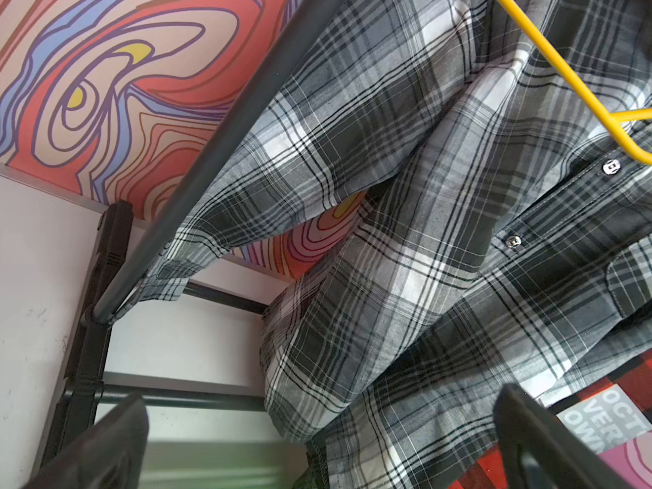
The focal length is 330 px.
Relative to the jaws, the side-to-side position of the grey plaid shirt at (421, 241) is 4.1 in to the right.
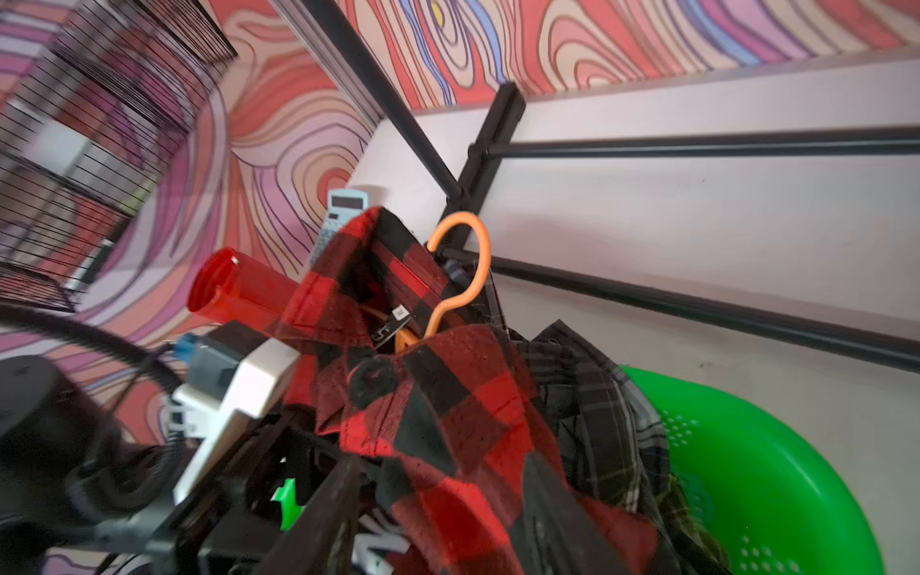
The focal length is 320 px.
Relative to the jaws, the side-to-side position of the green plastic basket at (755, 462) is 6.6 in to the right.
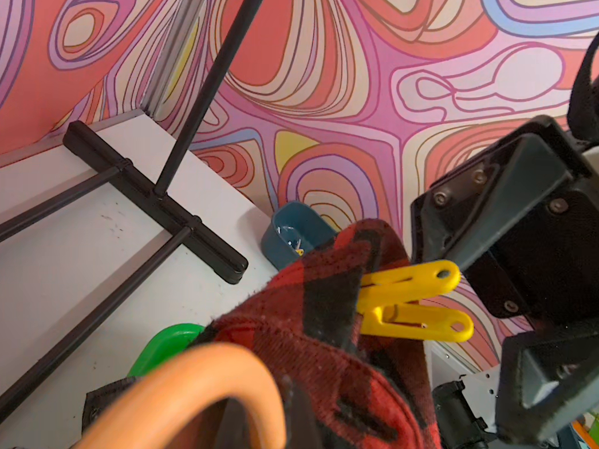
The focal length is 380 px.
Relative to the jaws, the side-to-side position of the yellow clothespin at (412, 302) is 2.4 in to the right.
